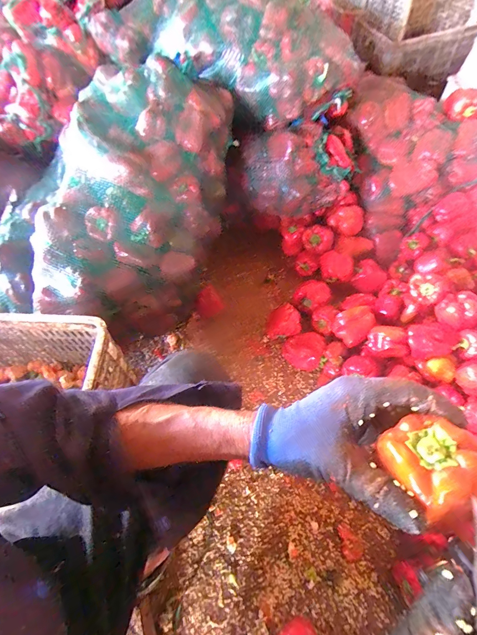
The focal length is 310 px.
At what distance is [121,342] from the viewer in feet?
2.99

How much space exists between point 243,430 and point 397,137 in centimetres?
115.9

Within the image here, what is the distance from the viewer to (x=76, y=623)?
346 millimetres

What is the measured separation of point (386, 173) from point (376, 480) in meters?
1.07

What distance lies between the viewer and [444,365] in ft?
2.44

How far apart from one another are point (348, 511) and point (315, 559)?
125 millimetres

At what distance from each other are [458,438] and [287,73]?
98.5 cm

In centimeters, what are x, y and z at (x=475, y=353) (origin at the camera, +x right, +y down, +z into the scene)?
(54.4, 8.3, 71.8)

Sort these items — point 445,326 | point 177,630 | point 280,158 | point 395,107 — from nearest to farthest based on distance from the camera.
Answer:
point 177,630, point 445,326, point 280,158, point 395,107

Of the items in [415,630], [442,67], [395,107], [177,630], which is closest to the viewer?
[415,630]

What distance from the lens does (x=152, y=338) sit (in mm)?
955

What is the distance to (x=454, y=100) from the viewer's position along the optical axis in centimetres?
102.0

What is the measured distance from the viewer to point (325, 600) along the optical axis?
636 millimetres

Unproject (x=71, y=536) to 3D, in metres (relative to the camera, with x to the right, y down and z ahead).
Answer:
(-0.197, 0.258, 0.368)

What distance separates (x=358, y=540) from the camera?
2.242 ft

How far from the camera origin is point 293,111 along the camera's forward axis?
933 mm

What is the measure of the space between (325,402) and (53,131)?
4.187ft

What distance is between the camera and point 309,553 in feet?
2.22

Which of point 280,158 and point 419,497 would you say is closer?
point 419,497

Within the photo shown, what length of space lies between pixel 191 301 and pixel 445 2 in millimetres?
1913

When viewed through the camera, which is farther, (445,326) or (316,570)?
(445,326)

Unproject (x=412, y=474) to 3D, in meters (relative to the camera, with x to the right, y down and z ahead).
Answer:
(0.124, 0.112, 0.224)

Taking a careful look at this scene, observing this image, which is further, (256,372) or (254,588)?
(256,372)
